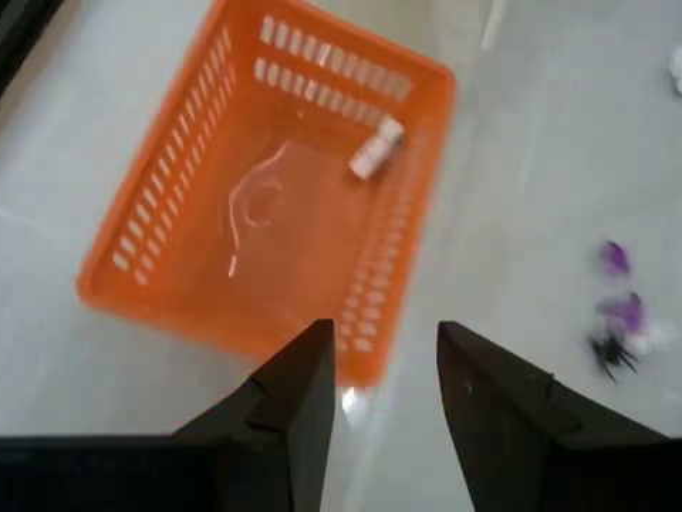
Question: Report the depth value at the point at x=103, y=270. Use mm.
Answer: 162 mm

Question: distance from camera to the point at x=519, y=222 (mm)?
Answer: 271 mm

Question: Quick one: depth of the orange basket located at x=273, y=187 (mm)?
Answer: 236 mm

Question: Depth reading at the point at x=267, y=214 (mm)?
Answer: 232 mm

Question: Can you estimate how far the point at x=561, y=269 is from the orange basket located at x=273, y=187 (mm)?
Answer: 174 mm

